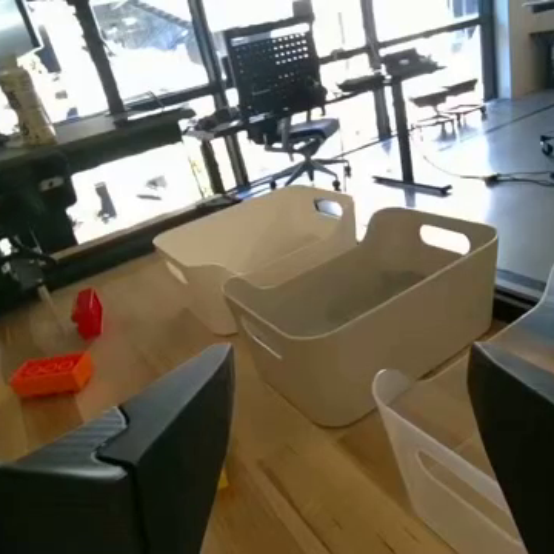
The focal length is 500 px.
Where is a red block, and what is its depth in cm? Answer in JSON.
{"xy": [86, 316], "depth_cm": 53.5}
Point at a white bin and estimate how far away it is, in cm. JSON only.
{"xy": [280, 225], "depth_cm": 62.6}
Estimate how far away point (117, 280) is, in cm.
68.1
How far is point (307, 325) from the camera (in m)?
0.46
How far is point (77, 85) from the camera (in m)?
2.33
